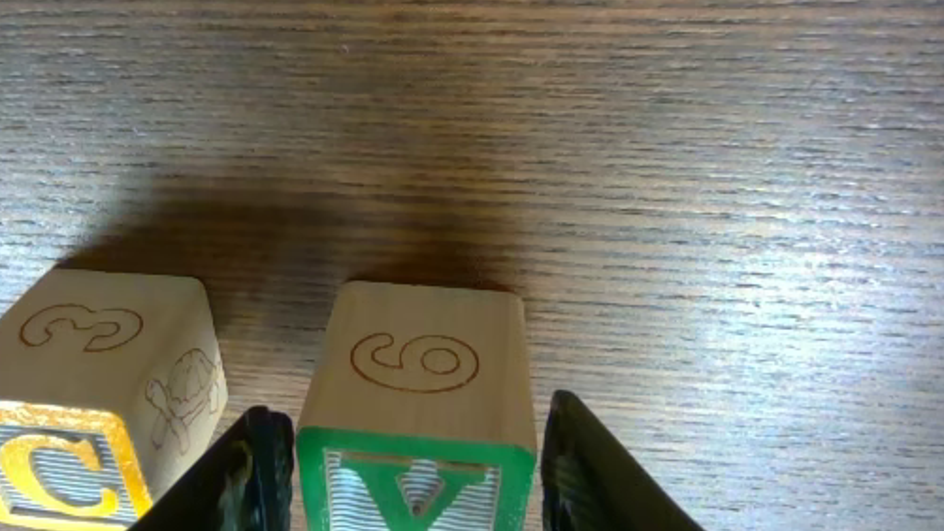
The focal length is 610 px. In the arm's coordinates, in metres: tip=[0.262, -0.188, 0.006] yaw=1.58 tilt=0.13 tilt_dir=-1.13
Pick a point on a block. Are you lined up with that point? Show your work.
Block: at (78, 403)
Spot straight below the gripper: (389, 439)
Gap right in the picture ~ -0.041 m
Gap up in the picture ~ 0.014 m
Picture right, in the arm's axes = (cos(yaw), sin(yaw)) = (cos(1.58), sin(1.58)) = (-0.009, 1.000)
Picture up, in the arm's axes = (-sin(yaw), cos(yaw)) = (-1.000, -0.009)
Move = gap right * picture right + gap up * picture up = -0.041 * (-0.009, 1.000) + 0.014 * (-1.000, -0.009) = (-0.014, -0.041) m
Target = tip + move = (0.262, -0.188) + (-0.014, -0.041) = (0.248, -0.229) m
Length of the move = sqrt((-0.014)**2 + (-0.041)**2) = 0.043 m
Lined up (within 0.02 m)? 0.043 >= 0.02, so no
